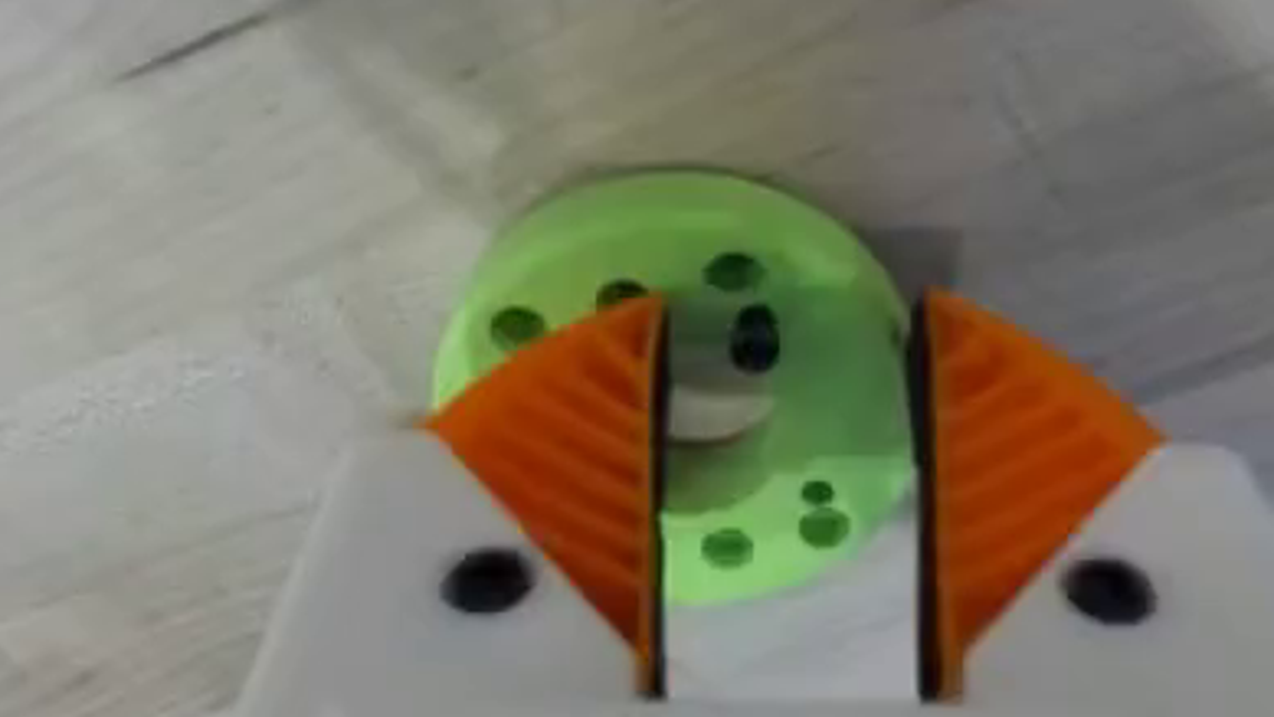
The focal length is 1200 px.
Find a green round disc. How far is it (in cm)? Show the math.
Pixel: (787, 486)
Opposite edges: (525, 215), (882, 518)
Size in pixels = √((882 − 525)² + (518 − 215)²) = 468 px
Actual size ≈ 8.5 cm
Distance = focal length × actual size / size in pixels = 1200 × 8.5 / 468 = 21.8 cm
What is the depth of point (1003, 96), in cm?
20.2
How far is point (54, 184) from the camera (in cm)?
21.3
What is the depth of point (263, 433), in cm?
24.0
